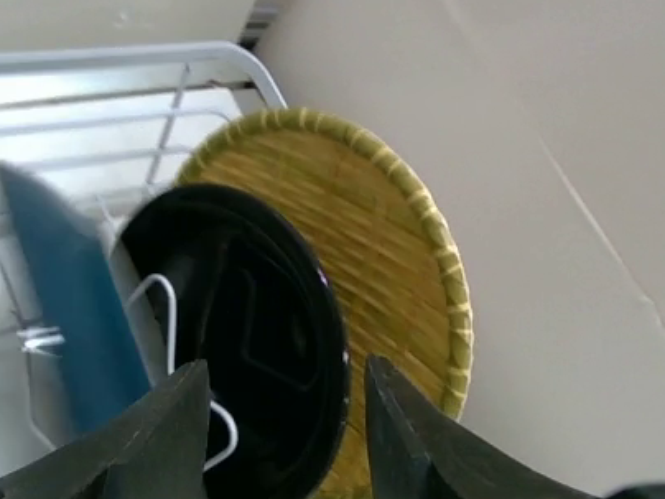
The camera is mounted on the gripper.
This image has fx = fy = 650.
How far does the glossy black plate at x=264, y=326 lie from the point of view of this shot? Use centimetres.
25.6 cm.
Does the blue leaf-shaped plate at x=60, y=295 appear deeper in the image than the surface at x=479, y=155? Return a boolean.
False
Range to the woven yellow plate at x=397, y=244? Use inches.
9.7 in.
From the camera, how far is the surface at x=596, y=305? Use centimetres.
34.8 cm.
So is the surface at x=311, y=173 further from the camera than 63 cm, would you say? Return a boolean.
False
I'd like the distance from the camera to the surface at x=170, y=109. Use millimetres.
440 mm.
